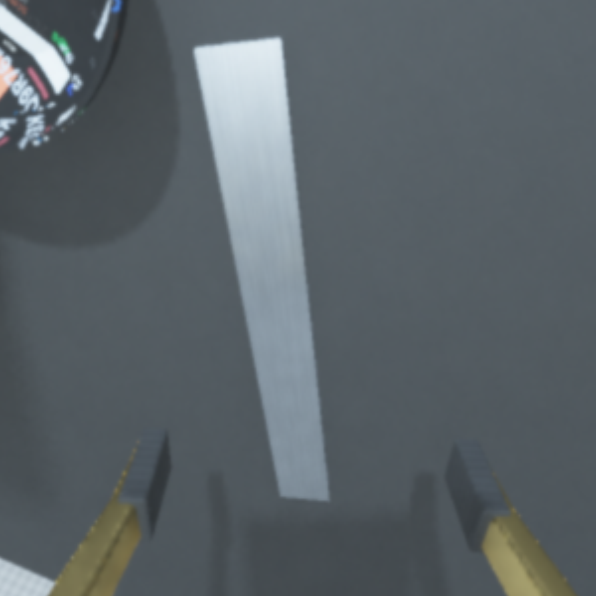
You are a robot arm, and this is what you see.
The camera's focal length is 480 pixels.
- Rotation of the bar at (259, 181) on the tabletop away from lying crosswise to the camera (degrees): 84
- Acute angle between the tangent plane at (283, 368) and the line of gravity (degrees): 90
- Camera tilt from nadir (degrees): 35
